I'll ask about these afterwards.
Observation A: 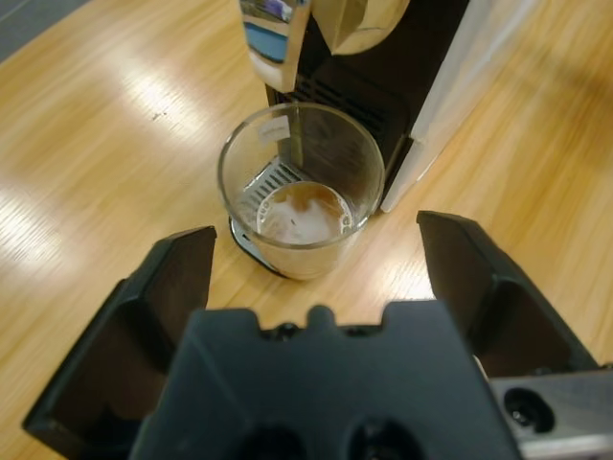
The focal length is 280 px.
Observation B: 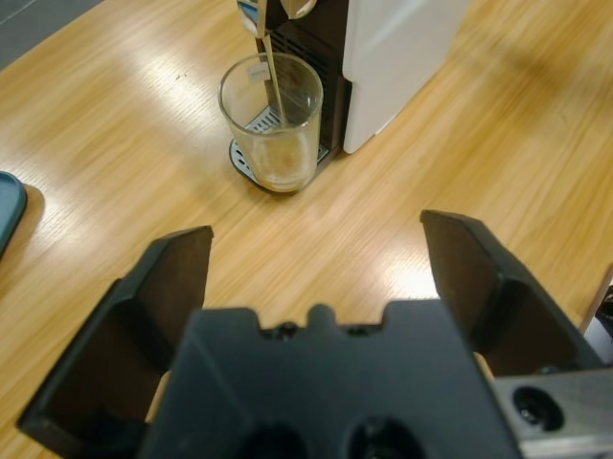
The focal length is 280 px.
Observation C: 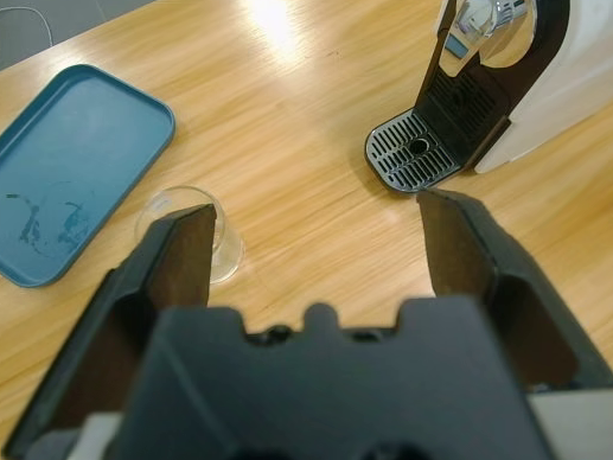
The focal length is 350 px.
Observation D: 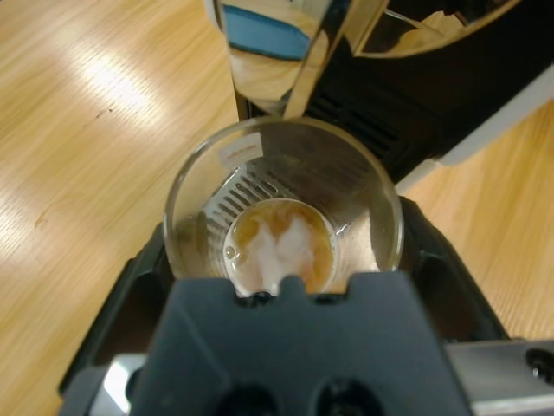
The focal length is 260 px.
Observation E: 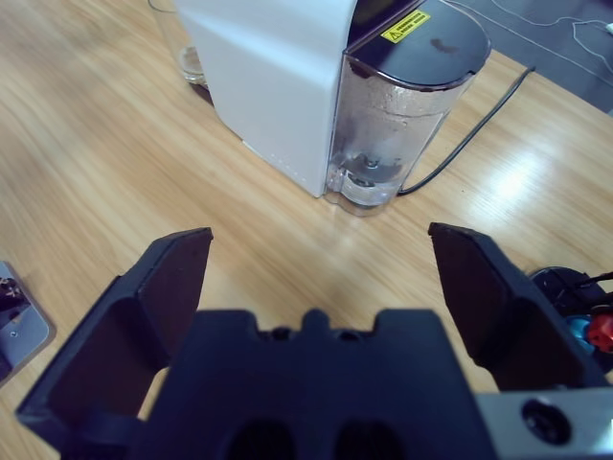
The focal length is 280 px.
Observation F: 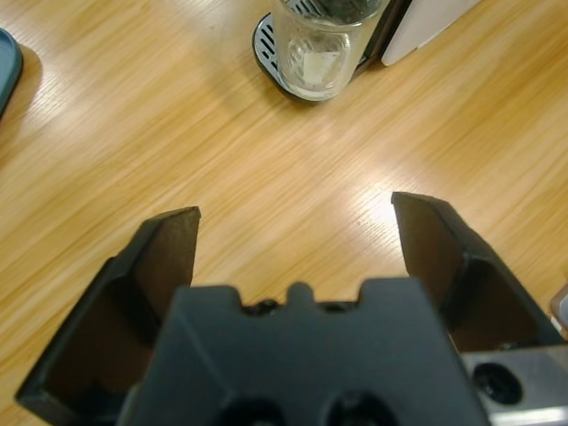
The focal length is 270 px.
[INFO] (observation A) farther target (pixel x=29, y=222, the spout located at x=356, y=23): pixel x=29, y=222
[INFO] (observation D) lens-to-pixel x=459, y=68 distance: 5.6 centimetres
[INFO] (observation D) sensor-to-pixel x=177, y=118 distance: 21.0 centimetres
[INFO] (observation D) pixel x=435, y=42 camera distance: 5.2 centimetres
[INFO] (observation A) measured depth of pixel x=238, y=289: 21.3 centimetres
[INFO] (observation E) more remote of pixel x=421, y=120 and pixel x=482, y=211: pixel x=482, y=211
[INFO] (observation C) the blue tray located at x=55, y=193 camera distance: 38.5 centimetres
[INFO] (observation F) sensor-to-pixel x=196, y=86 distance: 25.8 centimetres
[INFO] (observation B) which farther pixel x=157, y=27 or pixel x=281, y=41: pixel x=157, y=27
